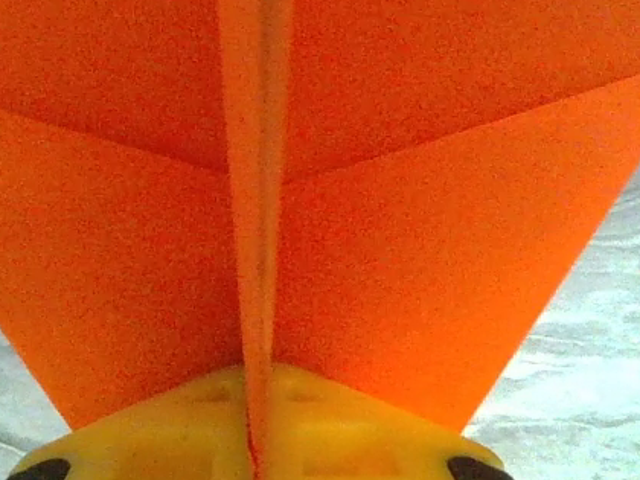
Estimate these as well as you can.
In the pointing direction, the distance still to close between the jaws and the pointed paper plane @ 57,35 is 9 millimetres.
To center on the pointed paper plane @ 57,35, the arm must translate left.
